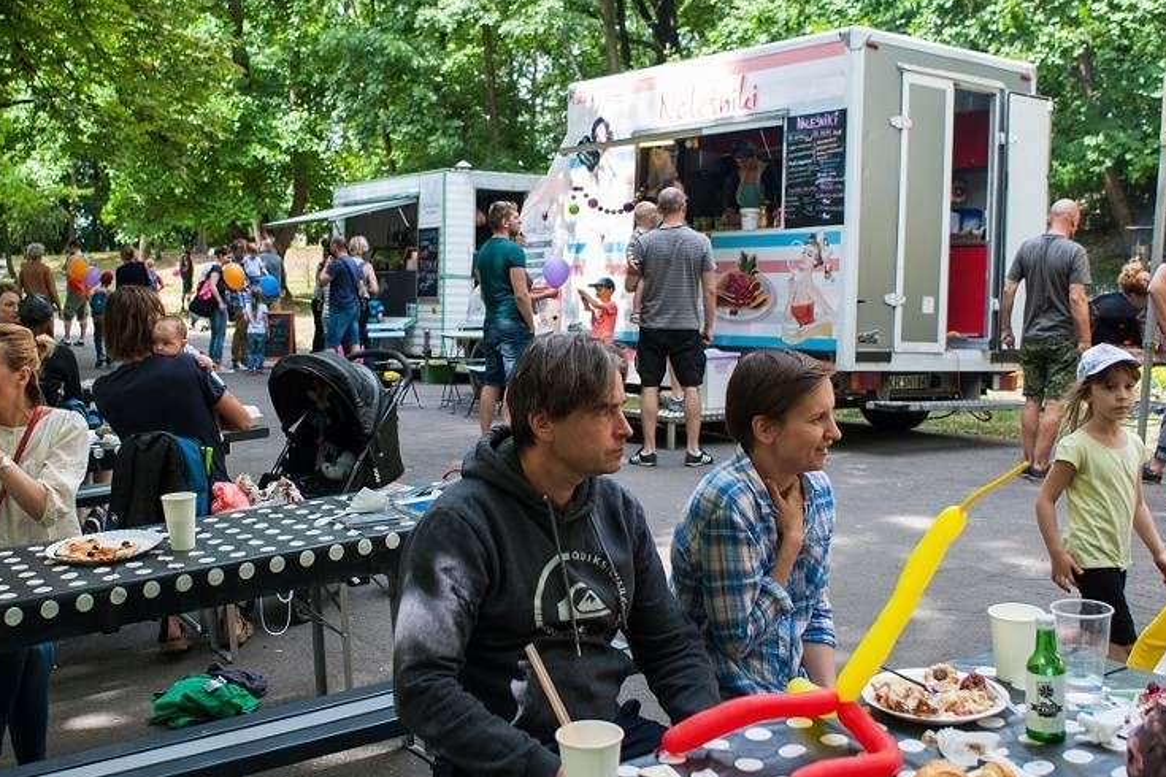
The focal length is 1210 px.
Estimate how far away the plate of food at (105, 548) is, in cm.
356.1
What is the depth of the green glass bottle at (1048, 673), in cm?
219.5
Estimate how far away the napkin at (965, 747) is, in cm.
213.3
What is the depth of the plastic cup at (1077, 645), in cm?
257.8
